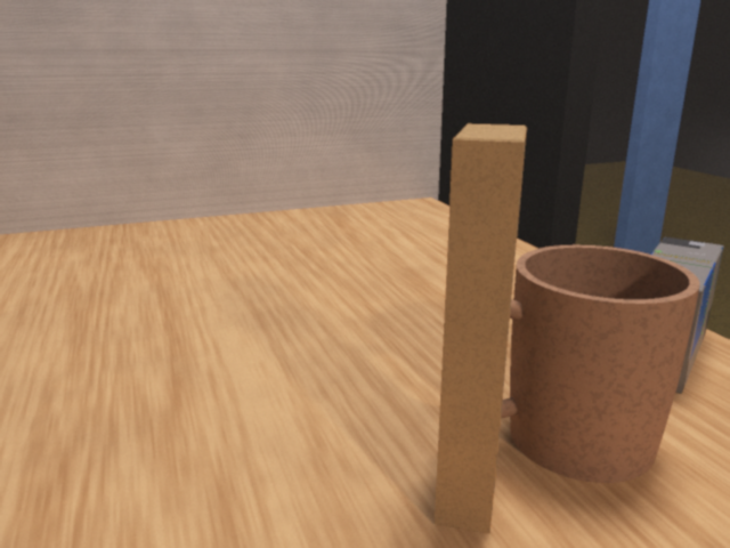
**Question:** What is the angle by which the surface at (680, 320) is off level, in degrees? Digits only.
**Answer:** 89

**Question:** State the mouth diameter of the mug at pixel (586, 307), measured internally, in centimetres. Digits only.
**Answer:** 8

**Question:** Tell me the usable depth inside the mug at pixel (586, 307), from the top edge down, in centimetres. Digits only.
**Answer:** 10

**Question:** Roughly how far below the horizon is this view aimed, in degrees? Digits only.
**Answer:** 20

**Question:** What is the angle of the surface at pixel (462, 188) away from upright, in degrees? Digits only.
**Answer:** 0

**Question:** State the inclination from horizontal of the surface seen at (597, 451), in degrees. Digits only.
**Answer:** 85

